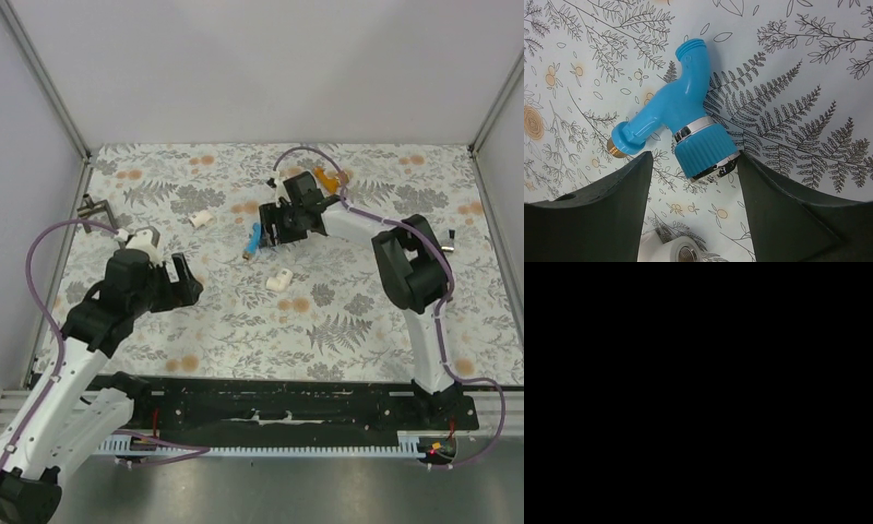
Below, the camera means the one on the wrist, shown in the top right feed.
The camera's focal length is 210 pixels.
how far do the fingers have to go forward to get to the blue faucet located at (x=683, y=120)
0.3 in.
